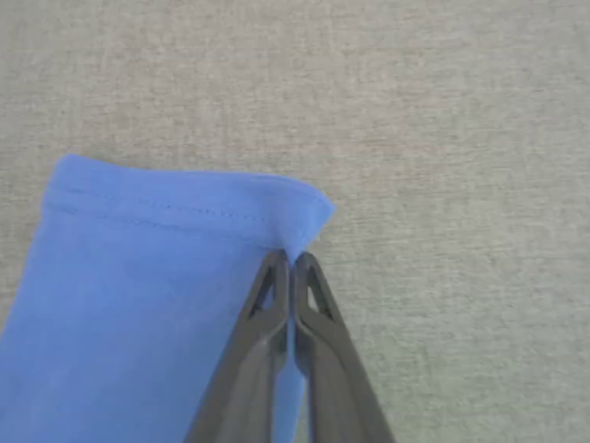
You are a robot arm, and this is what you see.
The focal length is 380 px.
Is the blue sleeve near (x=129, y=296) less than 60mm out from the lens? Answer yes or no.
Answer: No.
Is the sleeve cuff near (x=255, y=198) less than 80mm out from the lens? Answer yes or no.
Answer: No.
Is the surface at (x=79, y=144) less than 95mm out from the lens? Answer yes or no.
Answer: No.
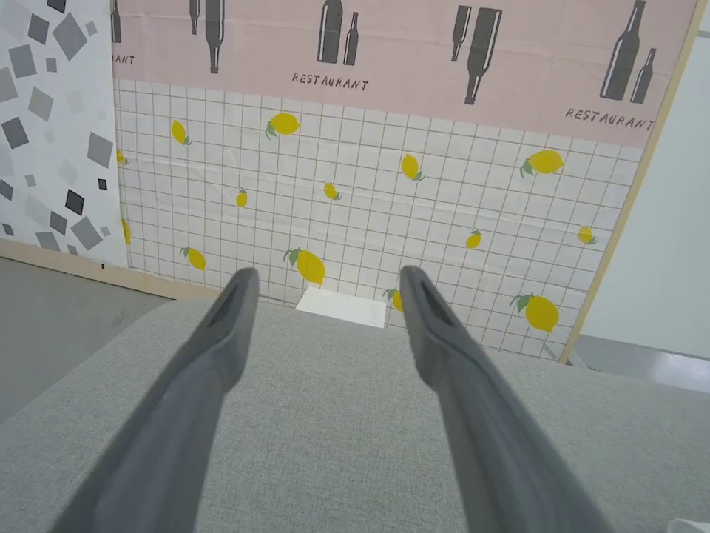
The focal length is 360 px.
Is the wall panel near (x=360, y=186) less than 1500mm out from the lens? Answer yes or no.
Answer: Yes.
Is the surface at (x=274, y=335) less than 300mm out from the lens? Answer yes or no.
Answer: No.
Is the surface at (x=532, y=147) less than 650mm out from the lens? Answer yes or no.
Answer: No.
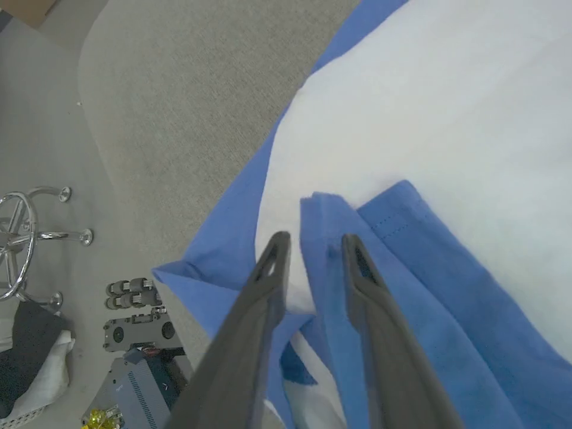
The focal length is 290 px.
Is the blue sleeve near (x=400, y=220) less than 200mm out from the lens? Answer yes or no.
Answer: Yes.
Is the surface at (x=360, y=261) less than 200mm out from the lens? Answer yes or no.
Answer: Yes.
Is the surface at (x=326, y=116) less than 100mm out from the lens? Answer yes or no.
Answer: No.
